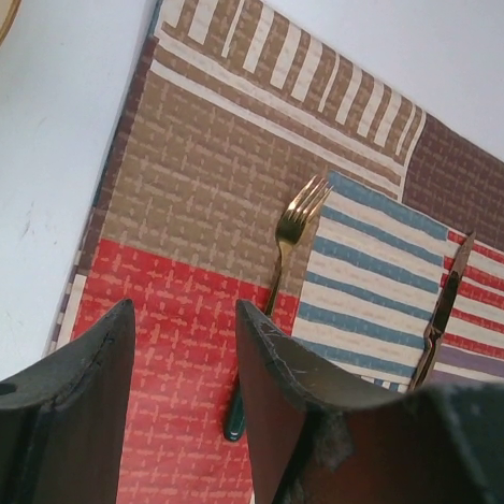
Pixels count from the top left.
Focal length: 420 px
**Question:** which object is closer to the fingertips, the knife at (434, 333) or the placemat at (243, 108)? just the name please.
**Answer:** the placemat

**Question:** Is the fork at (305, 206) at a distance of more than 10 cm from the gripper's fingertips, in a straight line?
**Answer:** yes

